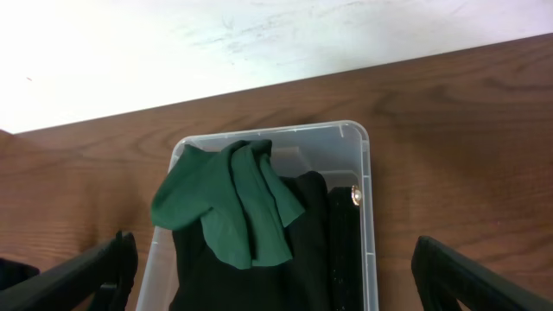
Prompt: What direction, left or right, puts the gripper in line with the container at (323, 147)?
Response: right

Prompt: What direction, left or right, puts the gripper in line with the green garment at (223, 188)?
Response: left

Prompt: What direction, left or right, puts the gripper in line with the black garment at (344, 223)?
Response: right

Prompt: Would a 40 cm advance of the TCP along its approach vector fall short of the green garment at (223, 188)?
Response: no

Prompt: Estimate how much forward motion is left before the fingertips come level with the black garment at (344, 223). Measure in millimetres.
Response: 182 mm

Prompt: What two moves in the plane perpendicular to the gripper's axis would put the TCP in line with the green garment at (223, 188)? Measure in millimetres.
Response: left by 60 mm; down by 99 mm

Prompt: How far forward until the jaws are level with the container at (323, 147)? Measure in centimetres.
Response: 30.5 cm

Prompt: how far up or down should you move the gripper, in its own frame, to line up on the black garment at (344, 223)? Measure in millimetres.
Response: down by 129 mm

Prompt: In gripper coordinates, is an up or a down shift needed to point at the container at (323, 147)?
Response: down

